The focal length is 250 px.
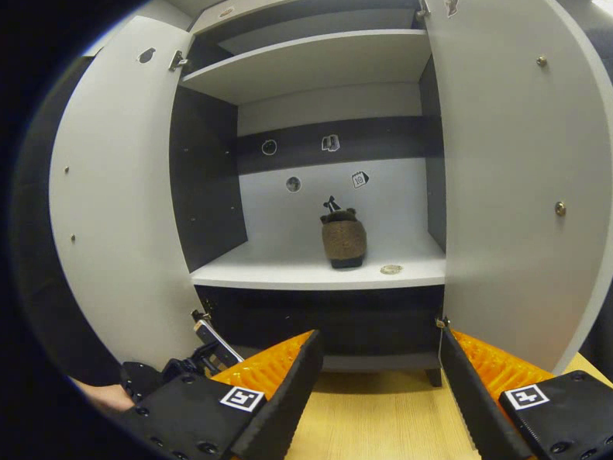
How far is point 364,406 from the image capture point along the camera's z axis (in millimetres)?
368

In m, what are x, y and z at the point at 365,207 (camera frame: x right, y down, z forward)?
(0.146, -0.064, 0.604)

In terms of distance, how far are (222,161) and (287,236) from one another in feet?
0.94

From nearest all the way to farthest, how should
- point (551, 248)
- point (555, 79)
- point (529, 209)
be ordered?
point (555, 79) < point (551, 248) < point (529, 209)

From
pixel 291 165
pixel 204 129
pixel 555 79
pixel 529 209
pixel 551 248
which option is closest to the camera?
pixel 555 79

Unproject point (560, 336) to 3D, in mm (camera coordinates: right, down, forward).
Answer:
(129, 69, 66)

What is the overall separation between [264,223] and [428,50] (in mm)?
615

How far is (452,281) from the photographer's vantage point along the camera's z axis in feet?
0.94

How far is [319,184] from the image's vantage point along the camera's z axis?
0.62 meters

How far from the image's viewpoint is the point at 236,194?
2.205 feet

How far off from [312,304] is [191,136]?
0.56 m

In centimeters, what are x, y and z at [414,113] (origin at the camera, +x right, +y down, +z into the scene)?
(24.8, -33.7, 51.3)

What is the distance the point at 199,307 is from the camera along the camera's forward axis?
474 millimetres

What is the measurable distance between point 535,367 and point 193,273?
55.6 cm

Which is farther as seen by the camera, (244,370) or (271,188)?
(271,188)

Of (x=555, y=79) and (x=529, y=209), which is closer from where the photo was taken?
(x=555, y=79)

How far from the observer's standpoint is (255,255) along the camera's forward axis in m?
0.56

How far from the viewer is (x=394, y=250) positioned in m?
0.47

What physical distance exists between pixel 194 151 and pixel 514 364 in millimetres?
618

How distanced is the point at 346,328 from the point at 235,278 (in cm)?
26.4

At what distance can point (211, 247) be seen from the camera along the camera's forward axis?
1.854 feet

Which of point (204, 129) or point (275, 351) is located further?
point (204, 129)

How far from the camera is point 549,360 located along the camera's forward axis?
0.233ft
